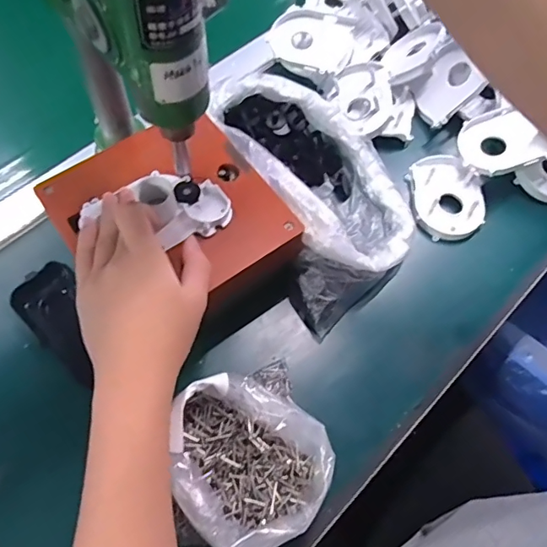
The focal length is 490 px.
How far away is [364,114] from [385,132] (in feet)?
0.097

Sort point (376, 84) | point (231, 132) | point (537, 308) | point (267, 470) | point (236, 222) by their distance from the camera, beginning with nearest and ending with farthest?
point (267, 470), point (236, 222), point (231, 132), point (376, 84), point (537, 308)

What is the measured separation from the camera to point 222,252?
35.6 cm

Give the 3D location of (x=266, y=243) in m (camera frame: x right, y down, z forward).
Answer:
(-0.005, -0.022, 0.362)

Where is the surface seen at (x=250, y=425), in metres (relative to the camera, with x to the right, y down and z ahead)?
(-0.016, 0.105, 0.335)

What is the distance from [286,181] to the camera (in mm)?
408

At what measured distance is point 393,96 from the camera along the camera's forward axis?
0.511 m

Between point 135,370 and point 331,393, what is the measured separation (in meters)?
0.167

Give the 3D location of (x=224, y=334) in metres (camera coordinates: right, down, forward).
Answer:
(-0.041, 0.051, 0.403)

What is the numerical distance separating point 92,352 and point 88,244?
0.255ft

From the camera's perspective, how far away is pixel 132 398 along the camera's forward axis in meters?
0.289

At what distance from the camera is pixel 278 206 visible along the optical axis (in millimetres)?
378

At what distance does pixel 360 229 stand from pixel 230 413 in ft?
0.688

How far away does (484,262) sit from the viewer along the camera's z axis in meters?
0.529

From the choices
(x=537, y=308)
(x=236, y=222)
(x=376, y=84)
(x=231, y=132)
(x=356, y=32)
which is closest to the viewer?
(x=236, y=222)

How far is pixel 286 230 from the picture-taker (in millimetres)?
369

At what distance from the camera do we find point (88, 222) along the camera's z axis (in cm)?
35.1

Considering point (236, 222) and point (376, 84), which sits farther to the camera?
point (376, 84)

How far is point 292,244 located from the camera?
39.5cm

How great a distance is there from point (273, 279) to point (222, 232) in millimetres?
66

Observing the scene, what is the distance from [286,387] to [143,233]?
0.158 meters

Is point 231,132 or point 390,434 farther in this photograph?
point 231,132

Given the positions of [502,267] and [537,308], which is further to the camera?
[537,308]
